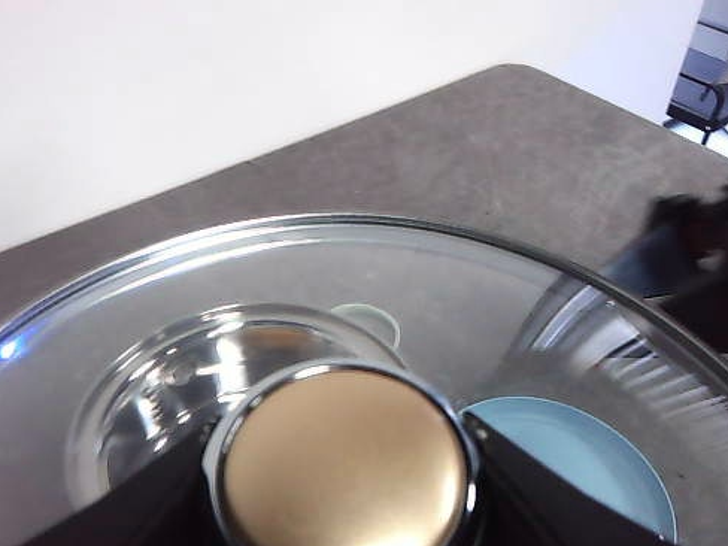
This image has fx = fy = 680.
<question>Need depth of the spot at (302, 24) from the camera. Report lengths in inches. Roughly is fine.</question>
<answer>Roughly 35 inches from the viewpoint.</answer>
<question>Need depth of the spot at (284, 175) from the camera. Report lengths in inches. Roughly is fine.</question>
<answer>Roughly 36 inches from the viewpoint.</answer>
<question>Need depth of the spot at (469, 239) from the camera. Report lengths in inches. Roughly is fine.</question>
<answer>Roughly 9 inches from the viewpoint.</answer>
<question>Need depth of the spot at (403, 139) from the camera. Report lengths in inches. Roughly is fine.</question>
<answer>Roughly 39 inches from the viewpoint.</answer>
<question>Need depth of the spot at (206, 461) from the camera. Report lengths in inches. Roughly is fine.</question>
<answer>Roughly 4 inches from the viewpoint.</answer>
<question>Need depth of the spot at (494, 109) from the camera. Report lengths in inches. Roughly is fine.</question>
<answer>Roughly 42 inches from the viewpoint.</answer>
